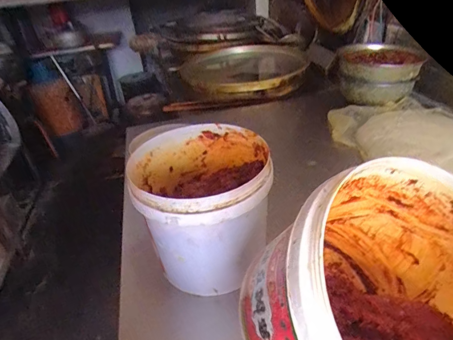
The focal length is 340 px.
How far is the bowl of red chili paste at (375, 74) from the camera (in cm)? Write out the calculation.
Edge pixels: (335, 59), (426, 59)
Physical size ≈ 32.6 cm
Size in the image = 426 − 335 = 91 px
Depth = focal length × physical size ÷ size in the image = 340 × 32.6 ÷ 91 = 121.8 cm
